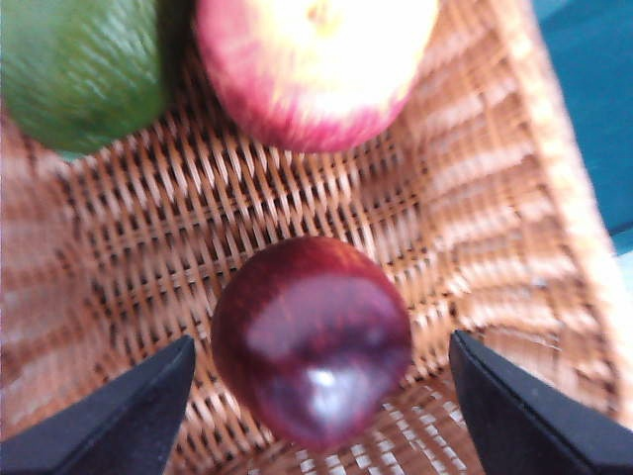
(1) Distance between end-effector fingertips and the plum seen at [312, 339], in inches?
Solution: 0.2in, roughly.
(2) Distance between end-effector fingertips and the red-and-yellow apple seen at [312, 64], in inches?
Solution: 3.0in, roughly.
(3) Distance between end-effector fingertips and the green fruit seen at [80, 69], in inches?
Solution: 4.1in, roughly.
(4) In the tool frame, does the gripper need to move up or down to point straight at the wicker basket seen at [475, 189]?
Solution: In the gripper's own frame, pointing straight at the wicker basket seen at [475, 189] requires the gripper to move up.
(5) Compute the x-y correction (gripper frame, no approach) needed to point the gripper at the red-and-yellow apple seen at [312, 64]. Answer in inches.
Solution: The gripper should go 0.2in to the left and 2.8in up.
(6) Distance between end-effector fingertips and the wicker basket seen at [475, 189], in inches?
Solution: 3.3in, roughly.
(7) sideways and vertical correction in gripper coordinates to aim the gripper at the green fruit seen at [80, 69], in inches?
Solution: The sideways and vertical offset from the gripper's axis to the green fruit seen at [80, 69] is 2.7in to the left and 2.8in up.
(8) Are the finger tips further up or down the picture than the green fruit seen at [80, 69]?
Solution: The finger tips are further down in the picture.
